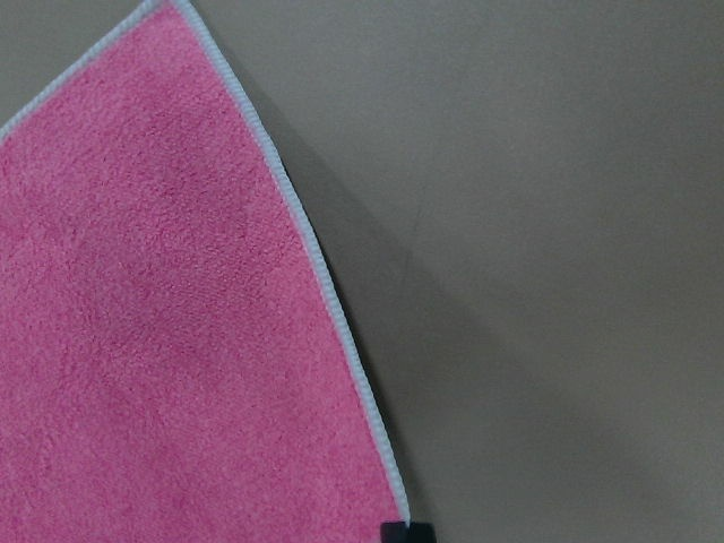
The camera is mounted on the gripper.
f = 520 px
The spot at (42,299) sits 239 mm from the camera.
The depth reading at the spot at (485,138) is 199 mm.
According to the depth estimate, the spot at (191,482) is 218 mm from the camera.
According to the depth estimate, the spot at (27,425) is 240 mm from the camera.
